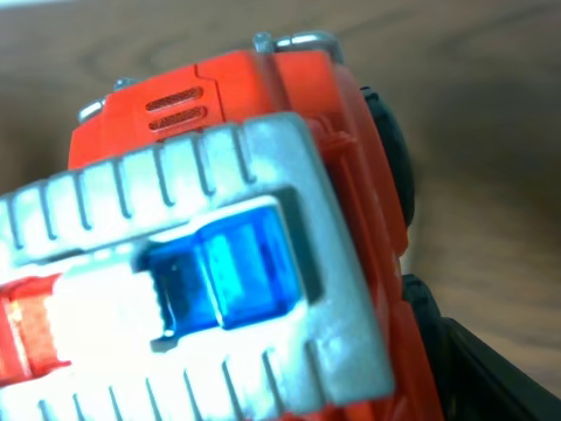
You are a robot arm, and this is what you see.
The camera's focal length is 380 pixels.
How far off is the spot at 461,380 from whoever took this picture?
(A) 0.038 m
(B) 0.070 m
=> B
Which one is closer up, the spot at 498,55 or the spot at 476,321?
(A) the spot at 476,321
(B) the spot at 498,55
=> A
So how far away from us is the spot at 513,219 in this picture?
(A) 0.259 m
(B) 0.158 m
=> A
